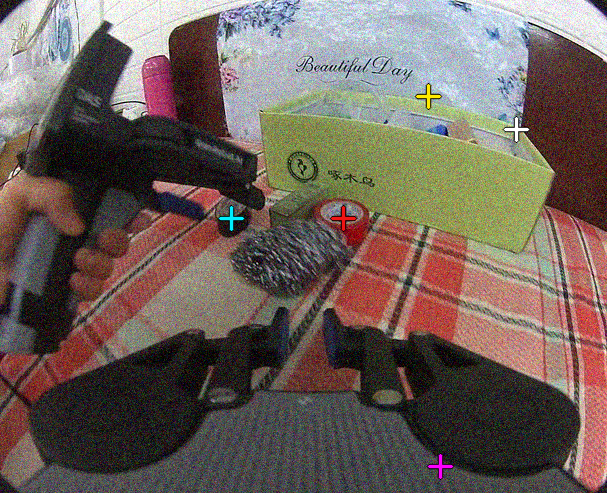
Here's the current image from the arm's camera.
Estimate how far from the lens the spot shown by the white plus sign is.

about 257 mm

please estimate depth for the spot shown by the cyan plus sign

about 238 mm

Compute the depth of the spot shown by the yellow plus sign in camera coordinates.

about 304 mm

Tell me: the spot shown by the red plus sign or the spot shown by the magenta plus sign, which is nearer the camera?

the spot shown by the magenta plus sign

